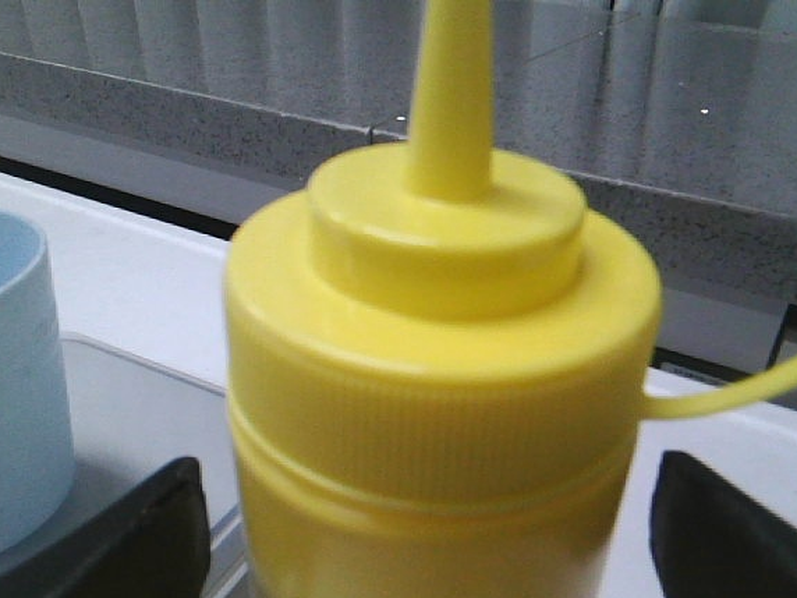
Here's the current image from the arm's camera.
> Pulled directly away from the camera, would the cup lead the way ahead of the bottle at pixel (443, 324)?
Yes
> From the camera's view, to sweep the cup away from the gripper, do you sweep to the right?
No
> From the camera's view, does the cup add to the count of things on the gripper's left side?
Yes
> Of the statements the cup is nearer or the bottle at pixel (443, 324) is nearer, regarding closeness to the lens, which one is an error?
The cup is nearer
